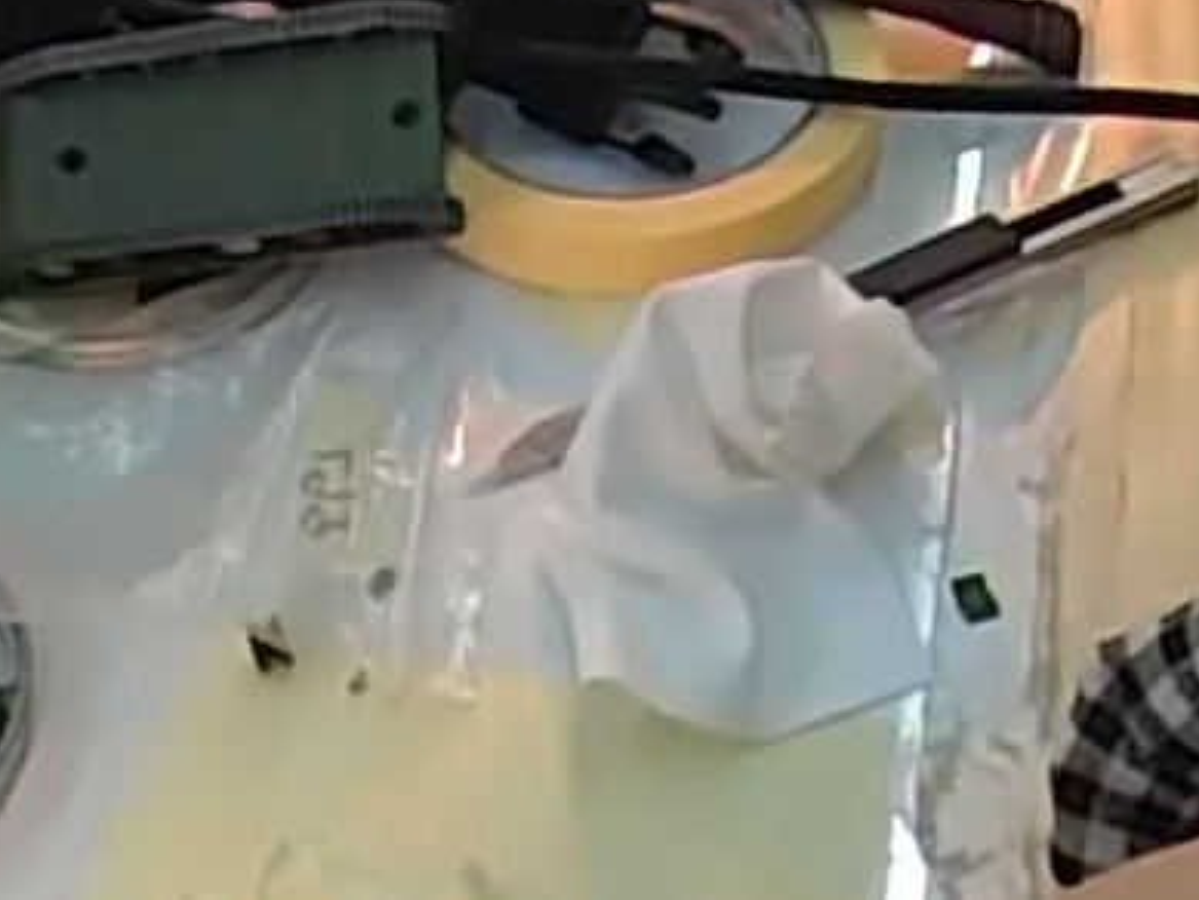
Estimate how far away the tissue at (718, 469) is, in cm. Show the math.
Opposite edges: (754, 262), (754, 736)
Physical span ≈ 7.5 cm
Span in pixels = 736 - 262 = 474 px
Focal length ≈ 2160 px
Distance from the camera = focal length × physical span / span in pixels = 2160 × 7.5 / 474 = 34.2 cm
